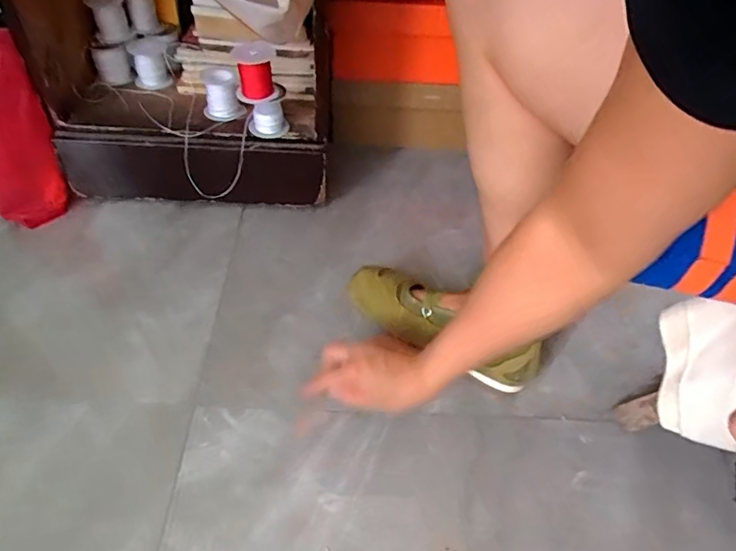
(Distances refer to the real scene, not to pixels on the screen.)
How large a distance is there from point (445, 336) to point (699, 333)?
226 millimetres

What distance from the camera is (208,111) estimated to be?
71.8 centimetres

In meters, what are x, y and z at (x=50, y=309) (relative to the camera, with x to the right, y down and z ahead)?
(-0.396, 0.043, 0.630)

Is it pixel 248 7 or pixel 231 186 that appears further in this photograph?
pixel 231 186

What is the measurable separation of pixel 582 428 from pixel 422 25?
59.7 centimetres

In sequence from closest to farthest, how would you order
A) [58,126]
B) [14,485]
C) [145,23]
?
1. [14,485]
2. [58,126]
3. [145,23]

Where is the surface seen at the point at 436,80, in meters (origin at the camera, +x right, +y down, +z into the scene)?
(0.109, -0.313, 0.826)

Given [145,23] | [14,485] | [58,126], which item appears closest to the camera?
[14,485]

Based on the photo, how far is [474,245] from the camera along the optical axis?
0.774m

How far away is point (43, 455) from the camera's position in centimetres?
53.6

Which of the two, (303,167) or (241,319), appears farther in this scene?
(303,167)

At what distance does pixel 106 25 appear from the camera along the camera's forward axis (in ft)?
2.444

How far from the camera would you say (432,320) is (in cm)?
60.0

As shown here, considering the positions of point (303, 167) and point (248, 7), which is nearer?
point (248, 7)

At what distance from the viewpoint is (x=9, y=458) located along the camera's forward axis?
530 millimetres

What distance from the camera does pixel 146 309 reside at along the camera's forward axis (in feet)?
2.156

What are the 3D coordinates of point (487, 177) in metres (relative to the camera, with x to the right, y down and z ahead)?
(0.114, -0.093, 0.491)

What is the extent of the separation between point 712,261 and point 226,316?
1.706 feet

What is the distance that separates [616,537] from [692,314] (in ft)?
0.754

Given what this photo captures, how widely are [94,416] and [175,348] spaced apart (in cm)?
11.5

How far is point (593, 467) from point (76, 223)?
753 millimetres

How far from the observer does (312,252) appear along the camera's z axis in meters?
0.758

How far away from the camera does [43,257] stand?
2.266 ft
